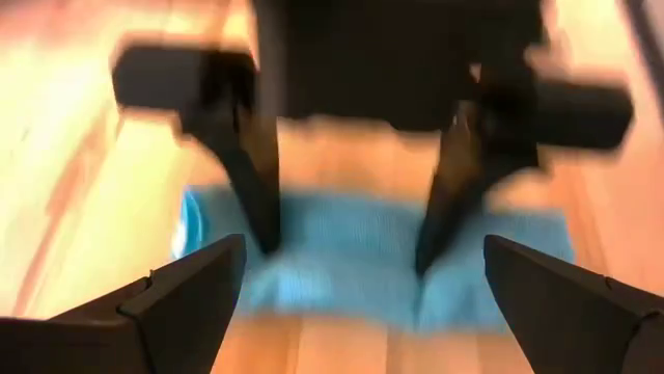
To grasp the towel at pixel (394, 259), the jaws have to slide right.
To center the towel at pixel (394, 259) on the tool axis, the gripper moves 0.9 in right and 1.7 in down.
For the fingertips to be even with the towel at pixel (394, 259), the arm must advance 2.5 in.
